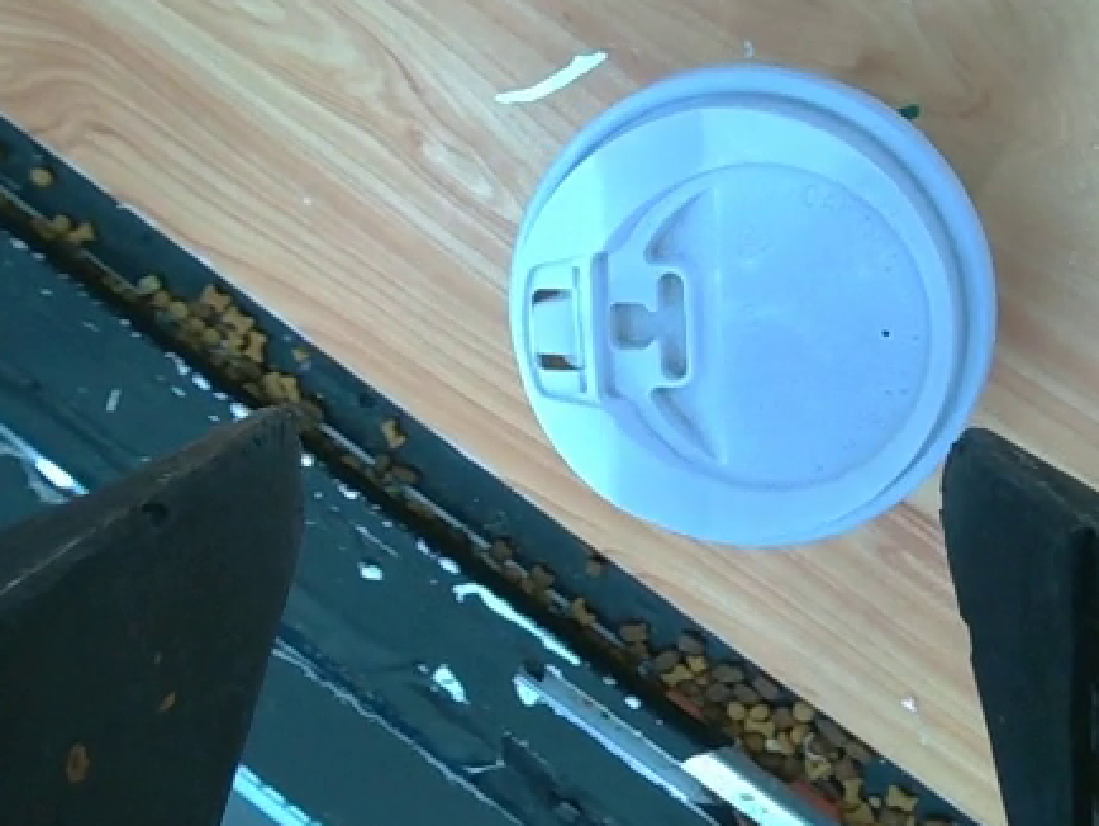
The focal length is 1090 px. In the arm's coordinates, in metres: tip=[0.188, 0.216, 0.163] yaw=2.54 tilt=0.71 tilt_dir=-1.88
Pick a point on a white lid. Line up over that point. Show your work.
White lid: at (750, 267)
Where the gripper would land: (697, 354)
Gap right in the image ≈ 0.010 m
Gap up in the image ≈ 0.015 m
Image right, in the arm's axes = (cos(yaw), sin(yaw)) = (cos(2.54), sin(2.54)) = (-0.824, 0.566)
Image up, in the arm's axes = (-sin(yaw), cos(yaw)) = (-0.566, -0.824)
Move = gap right · image right + gap up · image up = 0.010 · (-0.824, 0.566) + 0.015 · (-0.566, -0.824) = (-0.017, -0.007) m
New position = tip + move = (0.188, 0.216) + (-0.017, -0.007) = (0.171, 0.209) m
Length of the move = √((-0.017)² + (-0.007)²) = 0.018 m
Already lined up (within 0.02 m)? 0.018 < 0.02, so yes
